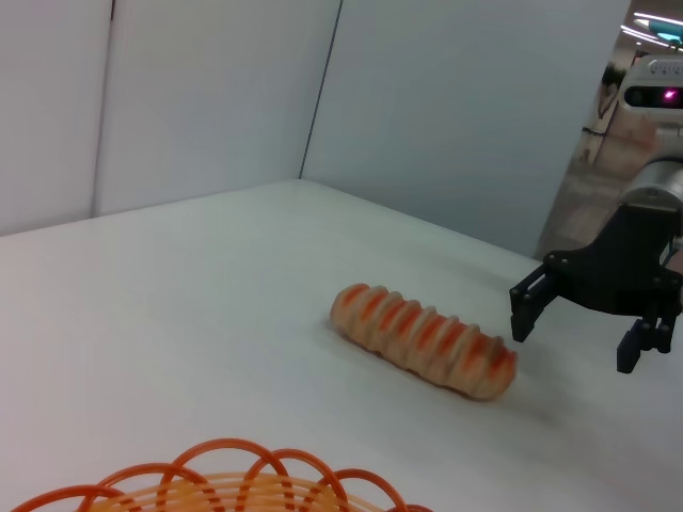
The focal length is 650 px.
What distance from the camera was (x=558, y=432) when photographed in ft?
1.536

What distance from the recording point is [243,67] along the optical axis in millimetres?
767

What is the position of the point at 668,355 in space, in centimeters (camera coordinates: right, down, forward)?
(33.8, 9.8, 66.5)

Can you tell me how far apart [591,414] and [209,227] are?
1.333ft

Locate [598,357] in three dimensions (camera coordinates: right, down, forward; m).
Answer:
(0.248, 0.093, 0.617)

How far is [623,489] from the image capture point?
423 mm

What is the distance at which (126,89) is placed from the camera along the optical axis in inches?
23.94

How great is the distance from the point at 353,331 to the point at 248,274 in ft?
0.469

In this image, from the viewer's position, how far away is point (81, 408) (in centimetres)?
36.3

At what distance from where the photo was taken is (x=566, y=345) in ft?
2.057

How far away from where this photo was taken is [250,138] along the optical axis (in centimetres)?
83.3

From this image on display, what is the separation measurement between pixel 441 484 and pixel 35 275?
1.083 ft

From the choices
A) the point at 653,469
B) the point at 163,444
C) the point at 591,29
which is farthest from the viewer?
the point at 591,29

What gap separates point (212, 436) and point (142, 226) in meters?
0.327

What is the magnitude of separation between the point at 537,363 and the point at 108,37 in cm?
46.8

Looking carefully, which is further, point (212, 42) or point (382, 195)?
point (382, 195)

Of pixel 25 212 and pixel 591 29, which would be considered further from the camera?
pixel 591 29

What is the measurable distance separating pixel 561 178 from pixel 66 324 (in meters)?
0.720

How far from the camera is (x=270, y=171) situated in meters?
0.914

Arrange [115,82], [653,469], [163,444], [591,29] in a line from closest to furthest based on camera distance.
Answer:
[163,444] → [653,469] → [115,82] → [591,29]

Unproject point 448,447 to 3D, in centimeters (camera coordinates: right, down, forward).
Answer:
(7.3, 12.1, 41.7)

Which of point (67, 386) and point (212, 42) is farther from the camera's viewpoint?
point (212, 42)

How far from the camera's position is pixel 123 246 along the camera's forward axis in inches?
22.95
